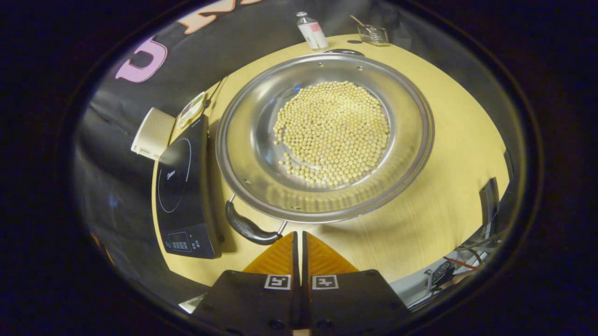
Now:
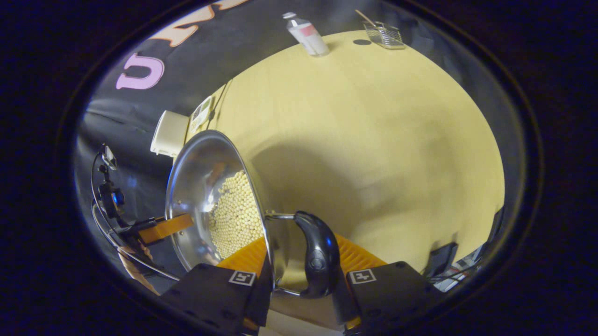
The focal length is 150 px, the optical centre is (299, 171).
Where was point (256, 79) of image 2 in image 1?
[257, 71]
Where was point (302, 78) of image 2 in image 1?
hidden
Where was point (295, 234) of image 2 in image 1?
hidden
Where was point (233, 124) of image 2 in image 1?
hidden
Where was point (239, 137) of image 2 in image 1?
hidden
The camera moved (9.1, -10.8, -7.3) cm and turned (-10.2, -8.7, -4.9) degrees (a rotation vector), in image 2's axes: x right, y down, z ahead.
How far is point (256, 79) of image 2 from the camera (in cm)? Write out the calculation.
Match in image 1: (257, 71)
Lens distortion: too large to triangulate
Depth by eye ≈ 39.6 cm
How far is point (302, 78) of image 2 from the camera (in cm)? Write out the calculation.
Match in image 1: hidden, so can't triangulate
Depth by eye ≈ 31.0 cm
